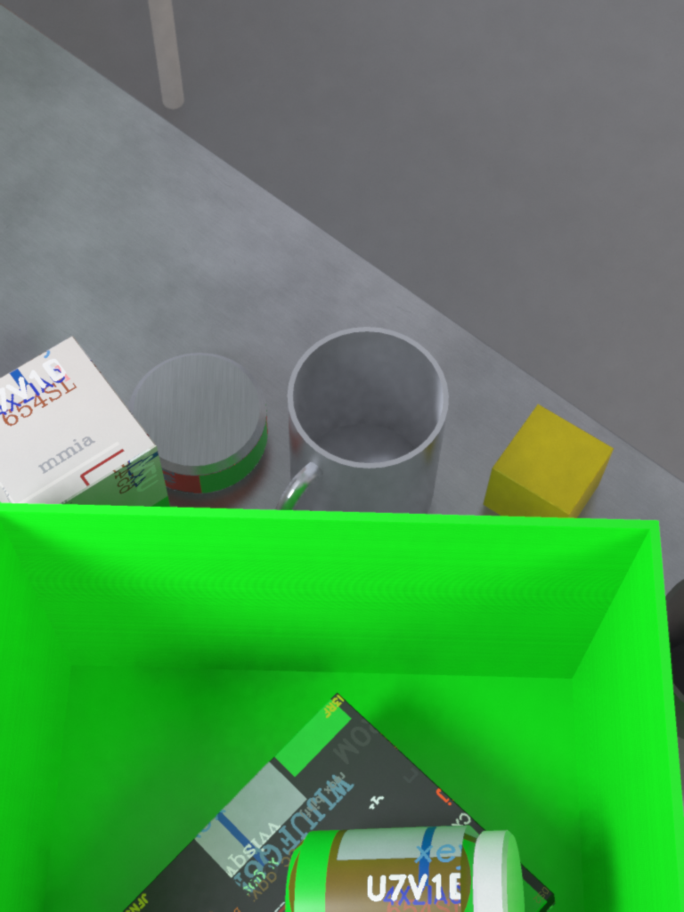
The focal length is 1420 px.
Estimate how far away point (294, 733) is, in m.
0.811
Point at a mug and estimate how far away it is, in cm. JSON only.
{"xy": [364, 421], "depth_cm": 89.7}
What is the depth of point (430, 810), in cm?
72.4
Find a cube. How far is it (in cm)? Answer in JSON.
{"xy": [547, 469], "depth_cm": 83.3}
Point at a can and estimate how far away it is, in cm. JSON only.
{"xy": [202, 420], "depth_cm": 86.4}
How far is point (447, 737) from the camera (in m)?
0.811
